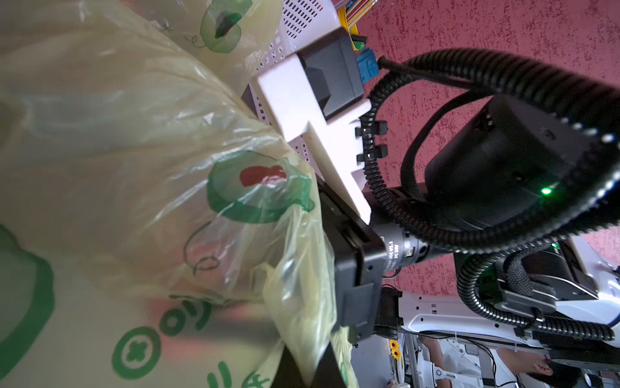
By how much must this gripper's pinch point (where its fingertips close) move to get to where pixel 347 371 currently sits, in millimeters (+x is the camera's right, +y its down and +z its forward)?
(21, 39, 21)

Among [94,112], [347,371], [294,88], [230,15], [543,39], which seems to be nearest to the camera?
[94,112]

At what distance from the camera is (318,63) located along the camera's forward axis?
0.291ft

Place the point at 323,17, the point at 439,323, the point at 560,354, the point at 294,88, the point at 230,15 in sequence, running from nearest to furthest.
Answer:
the point at 294,88 < the point at 230,15 < the point at 560,354 < the point at 439,323 < the point at 323,17

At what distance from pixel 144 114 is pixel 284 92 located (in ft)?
0.160

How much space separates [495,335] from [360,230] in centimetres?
38.8

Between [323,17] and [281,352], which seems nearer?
[281,352]

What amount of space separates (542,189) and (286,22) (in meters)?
0.459

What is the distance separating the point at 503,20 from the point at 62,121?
2.740 feet

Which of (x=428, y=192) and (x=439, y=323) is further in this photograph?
(x=439, y=323)

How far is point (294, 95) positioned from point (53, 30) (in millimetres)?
77

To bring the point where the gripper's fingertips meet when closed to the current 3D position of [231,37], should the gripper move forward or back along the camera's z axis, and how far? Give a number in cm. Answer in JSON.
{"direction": "forward", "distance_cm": 6.3}

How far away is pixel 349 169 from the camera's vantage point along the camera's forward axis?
0.412ft

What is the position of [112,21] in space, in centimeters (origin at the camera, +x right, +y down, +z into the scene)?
(-6.5, -5.3, 7.2)

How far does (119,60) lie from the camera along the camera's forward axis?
0.067 meters

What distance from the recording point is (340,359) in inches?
4.28

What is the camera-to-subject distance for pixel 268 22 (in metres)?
0.187

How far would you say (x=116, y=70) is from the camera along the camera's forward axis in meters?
0.065

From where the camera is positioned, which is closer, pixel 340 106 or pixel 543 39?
pixel 340 106

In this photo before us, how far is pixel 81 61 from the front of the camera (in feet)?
0.209

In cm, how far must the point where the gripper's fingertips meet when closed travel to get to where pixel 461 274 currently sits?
13.9

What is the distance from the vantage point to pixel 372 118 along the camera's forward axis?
0.120m

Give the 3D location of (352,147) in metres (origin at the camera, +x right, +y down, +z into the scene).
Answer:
(0.025, -0.023, 0.120)

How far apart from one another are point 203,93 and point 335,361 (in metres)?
0.092

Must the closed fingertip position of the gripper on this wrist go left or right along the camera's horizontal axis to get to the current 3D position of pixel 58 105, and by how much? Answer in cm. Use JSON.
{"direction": "left", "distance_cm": 6.8}

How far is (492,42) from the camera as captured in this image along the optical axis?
0.561 meters

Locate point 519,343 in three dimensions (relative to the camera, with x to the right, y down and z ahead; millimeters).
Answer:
(314, 209, 322)
